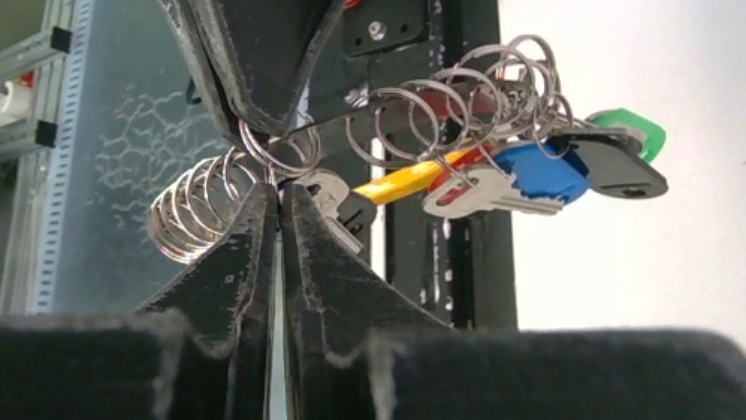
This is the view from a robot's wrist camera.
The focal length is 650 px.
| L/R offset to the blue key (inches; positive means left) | -3.2 |
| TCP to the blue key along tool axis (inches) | 1.0 |
